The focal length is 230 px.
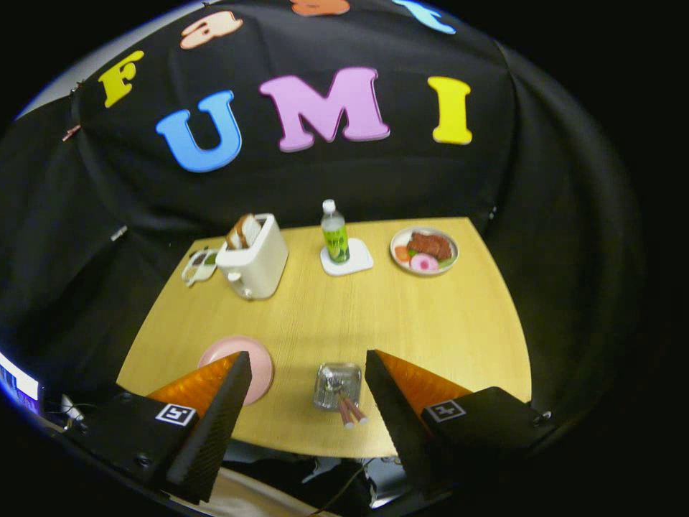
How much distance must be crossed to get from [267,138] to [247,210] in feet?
1.131

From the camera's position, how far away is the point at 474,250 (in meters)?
0.667

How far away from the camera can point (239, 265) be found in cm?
50.8

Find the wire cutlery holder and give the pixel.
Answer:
(337, 385)

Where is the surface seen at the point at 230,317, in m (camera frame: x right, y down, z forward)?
(-0.310, 0.185, 0.572)

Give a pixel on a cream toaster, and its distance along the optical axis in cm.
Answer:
(255, 258), 52.4 cm

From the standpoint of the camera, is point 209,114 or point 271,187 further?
point 271,187

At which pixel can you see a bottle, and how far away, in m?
(334, 232), 0.581 m

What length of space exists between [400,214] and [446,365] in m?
0.639

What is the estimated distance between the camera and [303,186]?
0.777 meters

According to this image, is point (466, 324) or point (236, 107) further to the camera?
point (236, 107)

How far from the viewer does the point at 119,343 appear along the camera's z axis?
25.21 inches

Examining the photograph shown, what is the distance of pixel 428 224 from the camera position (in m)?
0.802

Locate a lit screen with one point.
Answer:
(12,375)

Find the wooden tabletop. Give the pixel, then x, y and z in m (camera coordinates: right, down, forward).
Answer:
[419,322], at (0.176, 0.165, 0.503)

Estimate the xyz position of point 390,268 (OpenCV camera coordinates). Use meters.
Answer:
(0.129, 0.030, 0.654)

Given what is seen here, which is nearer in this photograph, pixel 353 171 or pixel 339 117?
pixel 339 117

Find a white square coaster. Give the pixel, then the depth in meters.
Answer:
(353, 264), 0.661 meters

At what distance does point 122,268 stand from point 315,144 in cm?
107.6

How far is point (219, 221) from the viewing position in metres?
0.878

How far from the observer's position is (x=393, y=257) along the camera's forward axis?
2.098 feet

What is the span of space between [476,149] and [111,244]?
1.626 metres

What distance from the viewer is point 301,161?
70.4cm
